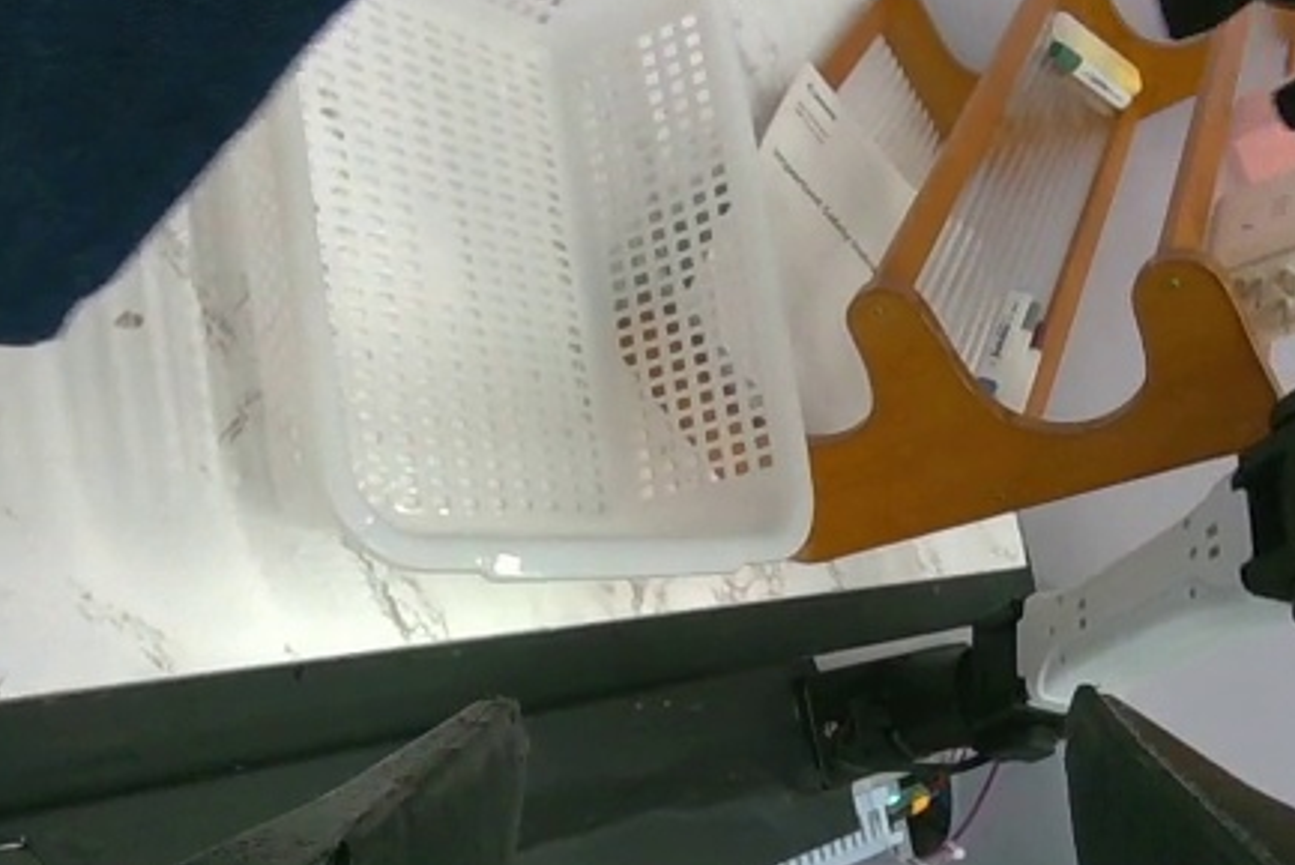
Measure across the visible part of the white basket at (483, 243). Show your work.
Actual size: about 26.7 cm
Edge pixels: (205, 282), (759, 186)
Apparent size = sqrt((759 - 205)^2 + (282 - 186)^2) = 562 px
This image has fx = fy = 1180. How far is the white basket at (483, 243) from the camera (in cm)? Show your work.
Depth = focal length * actual size / apparent size = 1180 * 26.7 / 562 = 56.1 cm
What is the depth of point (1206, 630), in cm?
54.4
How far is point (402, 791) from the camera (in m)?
0.109
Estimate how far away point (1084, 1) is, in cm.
87.2
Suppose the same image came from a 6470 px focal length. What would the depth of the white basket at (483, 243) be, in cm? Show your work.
Depth = focal length * actual size / apparent size = 6470 * 26.7 / 562 = 307.4 cm
